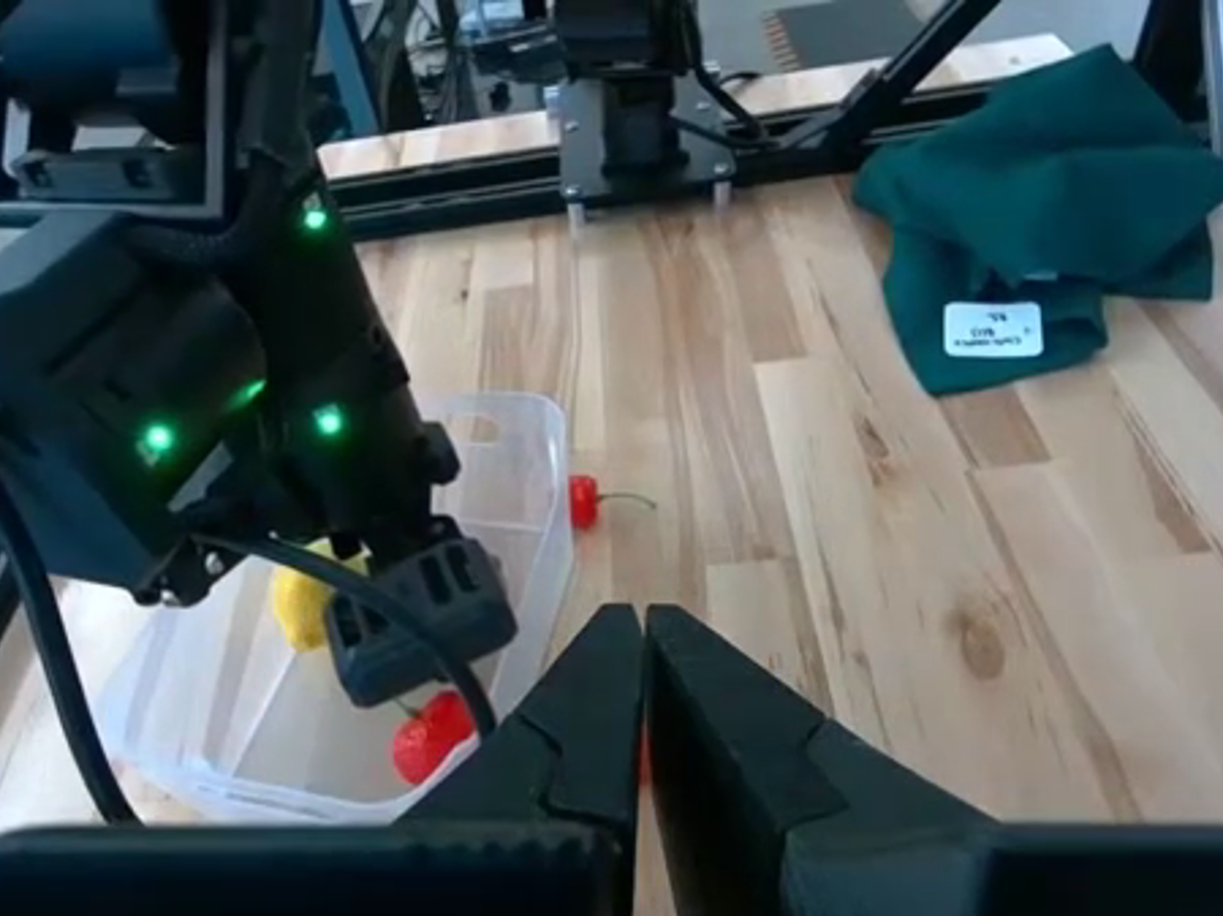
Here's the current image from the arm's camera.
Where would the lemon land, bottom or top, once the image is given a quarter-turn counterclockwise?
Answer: bottom
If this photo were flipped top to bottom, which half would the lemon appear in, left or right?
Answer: left
